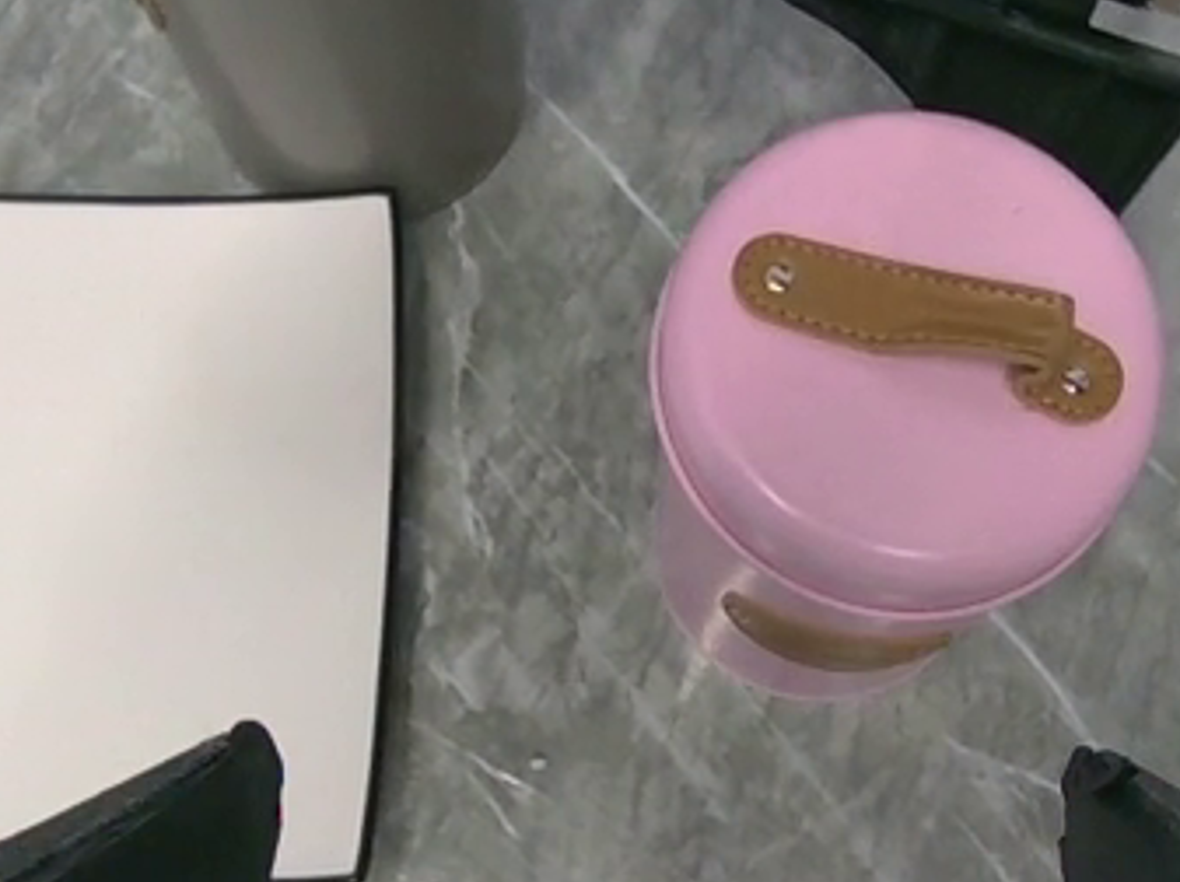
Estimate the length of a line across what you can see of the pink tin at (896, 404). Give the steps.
Physical span ≈ 9.3 cm
Opposite edges: (656, 404), (1157, 404)
Apparent span = 1157 - 656 = 501 px
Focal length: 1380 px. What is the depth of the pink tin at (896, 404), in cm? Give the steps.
Depth = focal length * physical span / apparent span = 1380 * 9.3 / 501 = 25.6 cm
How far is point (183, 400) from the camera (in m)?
0.419
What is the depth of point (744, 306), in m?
0.248
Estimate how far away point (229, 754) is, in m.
0.138
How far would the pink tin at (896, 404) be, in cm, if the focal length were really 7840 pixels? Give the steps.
Depth = focal length * physical span / apparent span = 7840 * 9.3 / 501 = 145.5 cm
